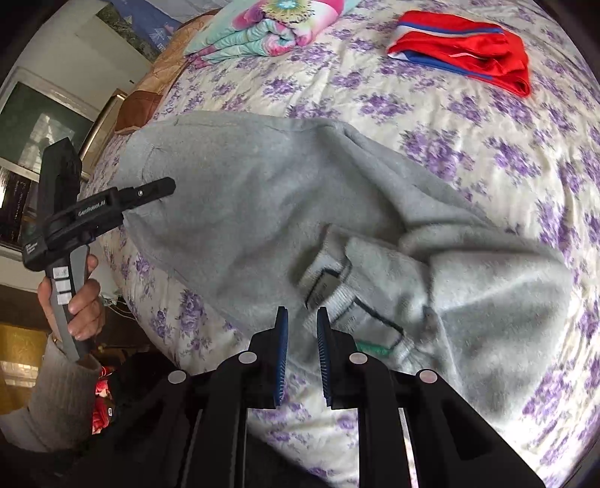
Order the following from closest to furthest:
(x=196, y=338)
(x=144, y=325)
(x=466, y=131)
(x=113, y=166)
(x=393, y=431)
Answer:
(x=393, y=431) < (x=466, y=131) < (x=196, y=338) < (x=144, y=325) < (x=113, y=166)

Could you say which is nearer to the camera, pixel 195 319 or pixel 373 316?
pixel 373 316

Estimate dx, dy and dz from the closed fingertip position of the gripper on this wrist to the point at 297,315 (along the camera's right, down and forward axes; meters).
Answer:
(-0.005, 0.016, 0.064)

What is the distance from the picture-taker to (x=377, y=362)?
0.074 metres

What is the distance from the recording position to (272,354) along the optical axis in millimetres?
84

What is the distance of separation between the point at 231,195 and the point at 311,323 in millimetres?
150

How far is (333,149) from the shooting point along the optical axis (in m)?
0.193

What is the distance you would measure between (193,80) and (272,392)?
0.660 meters

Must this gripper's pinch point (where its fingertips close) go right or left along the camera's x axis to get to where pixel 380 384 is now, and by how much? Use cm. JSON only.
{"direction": "right", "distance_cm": 2.4}

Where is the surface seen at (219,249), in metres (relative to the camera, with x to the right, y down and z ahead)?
(-0.084, -0.006, 0.229)

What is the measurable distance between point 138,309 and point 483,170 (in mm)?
487

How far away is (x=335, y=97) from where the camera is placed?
0.242 m

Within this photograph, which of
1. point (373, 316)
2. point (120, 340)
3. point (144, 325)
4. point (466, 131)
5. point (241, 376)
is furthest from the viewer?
point (120, 340)

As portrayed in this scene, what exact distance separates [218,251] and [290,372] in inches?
5.47

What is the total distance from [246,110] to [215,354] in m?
0.329

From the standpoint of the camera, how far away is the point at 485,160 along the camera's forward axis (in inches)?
6.09

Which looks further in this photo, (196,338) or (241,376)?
(196,338)

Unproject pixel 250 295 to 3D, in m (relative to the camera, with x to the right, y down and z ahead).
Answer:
(-0.048, 0.038, 0.212)

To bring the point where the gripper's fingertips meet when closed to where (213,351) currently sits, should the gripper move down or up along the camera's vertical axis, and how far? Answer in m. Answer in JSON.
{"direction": "down", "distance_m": 0.072}

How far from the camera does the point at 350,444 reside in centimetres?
15.2

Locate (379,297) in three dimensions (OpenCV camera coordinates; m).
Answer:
(0.050, 0.027, 0.141)

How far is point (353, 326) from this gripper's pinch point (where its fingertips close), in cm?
4.0

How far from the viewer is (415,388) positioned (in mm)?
63

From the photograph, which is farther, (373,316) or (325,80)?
(325,80)

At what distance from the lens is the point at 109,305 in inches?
54.52

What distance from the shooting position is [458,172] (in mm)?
168

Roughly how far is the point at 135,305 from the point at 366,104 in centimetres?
44.5
